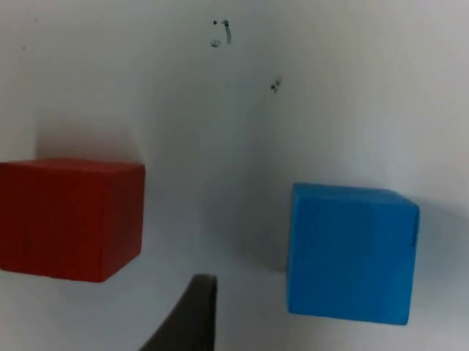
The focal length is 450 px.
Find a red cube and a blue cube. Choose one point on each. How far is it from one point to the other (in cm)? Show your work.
Red cube: pixel (69, 220), depth ≈ 19.4 cm
Blue cube: pixel (352, 252), depth ≈ 18.2 cm
Offset across the image ≈ 11.9 cm
Depth offset = 19.4 - 18.2 = 1.2 cm
Straight-line distance = √(offset across the image² + depth offset²) = √(11.9² + 1.2²) = 12.0 cm
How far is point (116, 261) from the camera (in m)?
0.208
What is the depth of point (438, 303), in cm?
22.9
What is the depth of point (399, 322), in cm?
18.2
